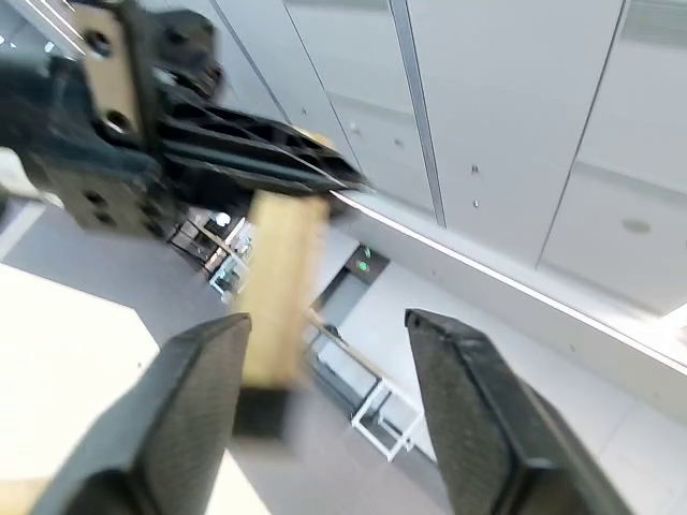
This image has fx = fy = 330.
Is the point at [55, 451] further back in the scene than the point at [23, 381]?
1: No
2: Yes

1: No

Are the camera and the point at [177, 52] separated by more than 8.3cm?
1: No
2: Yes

2: Yes

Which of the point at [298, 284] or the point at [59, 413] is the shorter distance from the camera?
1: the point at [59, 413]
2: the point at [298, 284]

2: the point at [298, 284]

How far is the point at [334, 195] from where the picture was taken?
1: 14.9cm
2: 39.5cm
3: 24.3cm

1: 14.9cm

